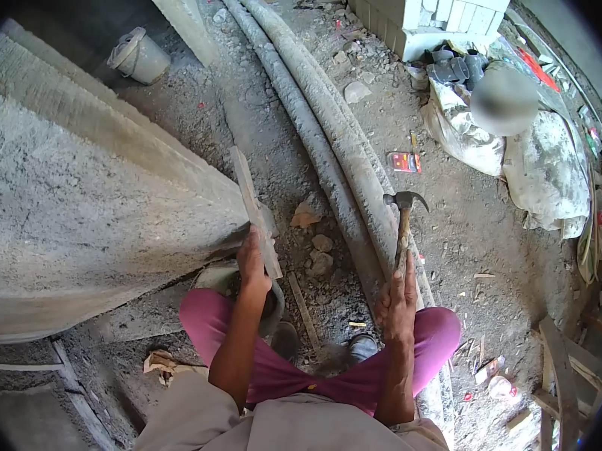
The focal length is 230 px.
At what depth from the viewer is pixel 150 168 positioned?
7.85 inches

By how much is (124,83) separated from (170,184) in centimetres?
206.6

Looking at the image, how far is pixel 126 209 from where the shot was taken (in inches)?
8.84

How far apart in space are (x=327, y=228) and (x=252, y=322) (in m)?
0.440

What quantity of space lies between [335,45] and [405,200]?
3.380 feet

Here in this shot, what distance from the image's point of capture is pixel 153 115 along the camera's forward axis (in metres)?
1.048

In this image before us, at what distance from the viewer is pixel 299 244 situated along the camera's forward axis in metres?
0.765

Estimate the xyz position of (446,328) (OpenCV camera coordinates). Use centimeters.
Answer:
(26.1, 18.0, 32.1)

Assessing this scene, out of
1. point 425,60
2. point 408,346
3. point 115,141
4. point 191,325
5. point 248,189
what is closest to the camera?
point 115,141

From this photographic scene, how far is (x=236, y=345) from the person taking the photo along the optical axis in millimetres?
358

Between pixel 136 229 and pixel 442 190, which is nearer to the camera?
pixel 136 229

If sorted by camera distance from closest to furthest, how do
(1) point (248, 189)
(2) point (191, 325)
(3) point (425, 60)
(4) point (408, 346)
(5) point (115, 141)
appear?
(5) point (115, 141) → (4) point (408, 346) → (2) point (191, 325) → (1) point (248, 189) → (3) point (425, 60)

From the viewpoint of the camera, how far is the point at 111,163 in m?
0.149

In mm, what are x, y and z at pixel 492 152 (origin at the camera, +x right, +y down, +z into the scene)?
(707, -272, 603)

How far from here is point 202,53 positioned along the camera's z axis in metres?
0.896

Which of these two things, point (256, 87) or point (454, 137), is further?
point (256, 87)

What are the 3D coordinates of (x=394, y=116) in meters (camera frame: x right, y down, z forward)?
(0.386, -0.445, 0.816)

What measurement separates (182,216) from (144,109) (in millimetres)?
1377

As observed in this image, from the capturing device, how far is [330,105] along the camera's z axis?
0.634 m

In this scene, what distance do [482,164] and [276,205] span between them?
807mm

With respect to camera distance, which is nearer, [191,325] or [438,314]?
[438,314]

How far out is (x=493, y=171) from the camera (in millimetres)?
659

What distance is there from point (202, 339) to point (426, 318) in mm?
439
